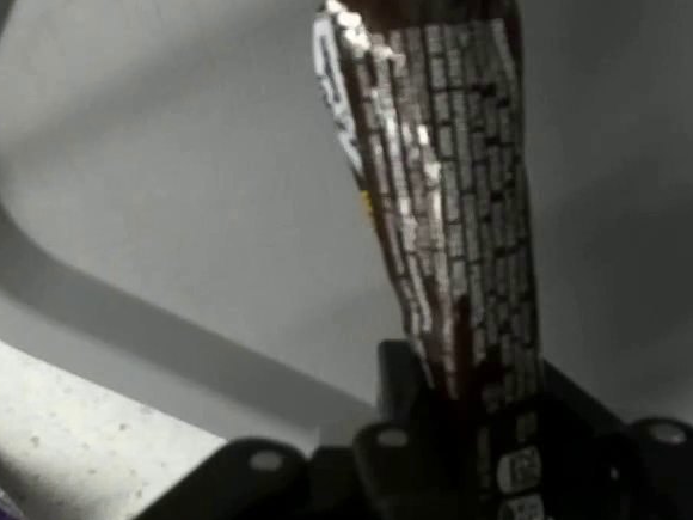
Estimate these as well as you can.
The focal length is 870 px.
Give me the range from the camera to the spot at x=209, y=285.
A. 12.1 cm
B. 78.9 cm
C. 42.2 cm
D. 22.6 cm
D. 22.6 cm
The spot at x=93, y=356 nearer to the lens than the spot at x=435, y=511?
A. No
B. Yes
A. No
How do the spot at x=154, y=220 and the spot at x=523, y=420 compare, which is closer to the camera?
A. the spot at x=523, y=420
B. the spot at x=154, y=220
A. the spot at x=523, y=420
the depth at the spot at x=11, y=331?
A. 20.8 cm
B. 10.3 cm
A. 20.8 cm
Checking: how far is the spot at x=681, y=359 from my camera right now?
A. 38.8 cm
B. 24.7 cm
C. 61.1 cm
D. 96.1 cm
B. 24.7 cm
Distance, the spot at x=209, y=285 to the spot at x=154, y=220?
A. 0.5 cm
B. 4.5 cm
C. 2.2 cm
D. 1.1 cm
C. 2.2 cm
